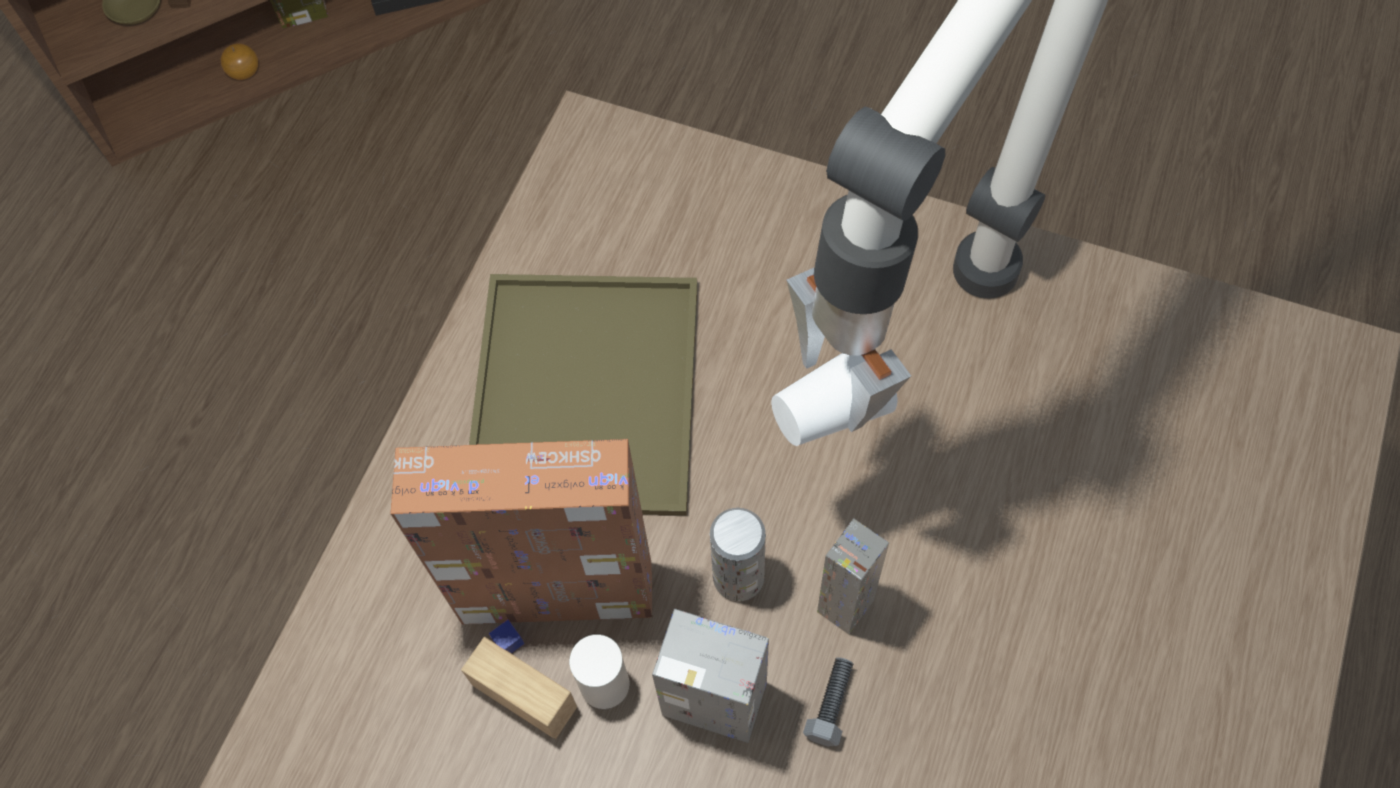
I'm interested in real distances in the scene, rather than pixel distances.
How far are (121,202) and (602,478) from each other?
1788mm

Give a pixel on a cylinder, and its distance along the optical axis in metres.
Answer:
[599, 671], 1.284 metres

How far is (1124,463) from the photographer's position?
1455 millimetres

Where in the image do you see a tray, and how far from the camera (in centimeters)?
(593, 371), 152.1 centimeters

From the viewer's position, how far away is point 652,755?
133.6 centimetres

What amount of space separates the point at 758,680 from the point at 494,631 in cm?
29.2

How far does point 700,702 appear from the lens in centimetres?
124.8

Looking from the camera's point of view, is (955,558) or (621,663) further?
(955,558)

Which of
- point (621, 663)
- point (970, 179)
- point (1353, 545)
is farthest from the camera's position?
point (970, 179)

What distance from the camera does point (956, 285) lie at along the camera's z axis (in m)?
1.558

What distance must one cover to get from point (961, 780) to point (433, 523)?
1.866ft

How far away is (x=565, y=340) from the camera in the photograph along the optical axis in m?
1.539

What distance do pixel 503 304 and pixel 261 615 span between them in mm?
909

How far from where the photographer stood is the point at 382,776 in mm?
1335

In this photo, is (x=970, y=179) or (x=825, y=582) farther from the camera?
(x=970, y=179)

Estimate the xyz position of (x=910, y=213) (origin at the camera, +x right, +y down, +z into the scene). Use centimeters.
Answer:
(14.7, -12.6, 95.7)

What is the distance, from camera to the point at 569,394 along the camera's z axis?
1.509m

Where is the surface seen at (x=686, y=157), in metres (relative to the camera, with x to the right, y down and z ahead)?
(-0.016, -0.284, 1.648)

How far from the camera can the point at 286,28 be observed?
2.702 metres
